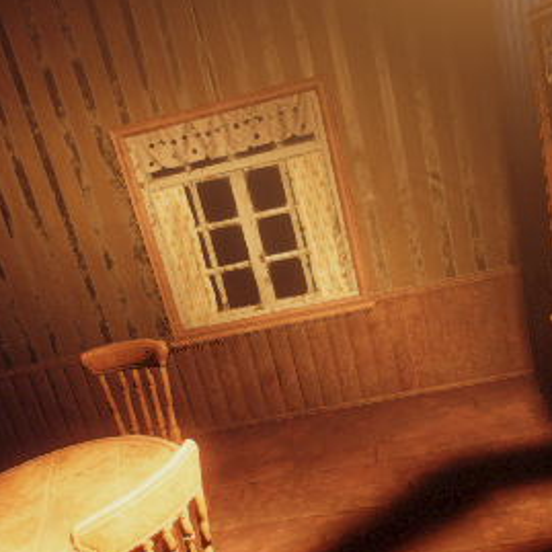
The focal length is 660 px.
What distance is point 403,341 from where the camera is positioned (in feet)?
16.3

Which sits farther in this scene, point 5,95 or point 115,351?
point 5,95

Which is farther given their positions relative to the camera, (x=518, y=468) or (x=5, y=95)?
(x=5, y=95)

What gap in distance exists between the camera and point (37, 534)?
2846 millimetres

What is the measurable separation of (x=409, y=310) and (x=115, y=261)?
2.26m

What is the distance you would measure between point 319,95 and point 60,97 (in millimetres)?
1835

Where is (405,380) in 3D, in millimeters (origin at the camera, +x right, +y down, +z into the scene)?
(1015, 834, 5050)

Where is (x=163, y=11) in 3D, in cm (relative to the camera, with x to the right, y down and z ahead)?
(-75, -175, 462)

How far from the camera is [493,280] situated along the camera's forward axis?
479cm

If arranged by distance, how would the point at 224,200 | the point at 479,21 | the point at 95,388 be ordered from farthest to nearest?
the point at 224,200
the point at 95,388
the point at 479,21

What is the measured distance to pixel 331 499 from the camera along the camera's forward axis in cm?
395

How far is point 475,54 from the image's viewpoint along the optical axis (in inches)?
177

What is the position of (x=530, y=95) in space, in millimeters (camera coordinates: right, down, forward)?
(1472, -1022, 3862)

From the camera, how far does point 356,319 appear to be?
16.3 ft

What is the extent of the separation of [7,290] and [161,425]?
2019 mm

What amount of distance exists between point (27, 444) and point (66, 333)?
3.58ft

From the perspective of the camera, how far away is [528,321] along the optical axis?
4814 mm

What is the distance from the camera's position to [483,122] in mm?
4579

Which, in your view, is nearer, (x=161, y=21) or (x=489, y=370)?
(x=161, y=21)

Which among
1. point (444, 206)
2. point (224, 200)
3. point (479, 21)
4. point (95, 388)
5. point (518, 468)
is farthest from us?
point (224, 200)

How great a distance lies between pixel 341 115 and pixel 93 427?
318 cm

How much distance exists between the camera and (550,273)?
4.09m

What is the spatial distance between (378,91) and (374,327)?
1687mm
